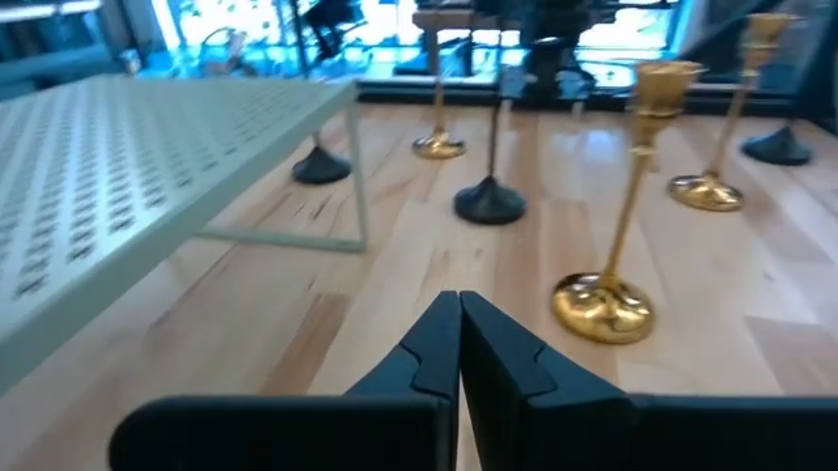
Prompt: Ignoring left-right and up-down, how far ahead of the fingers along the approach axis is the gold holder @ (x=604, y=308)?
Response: 6.1 in

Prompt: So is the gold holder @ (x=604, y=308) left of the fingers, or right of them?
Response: right

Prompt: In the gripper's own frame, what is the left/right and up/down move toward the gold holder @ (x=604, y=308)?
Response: 4.4 in to the right / 3.3 in down

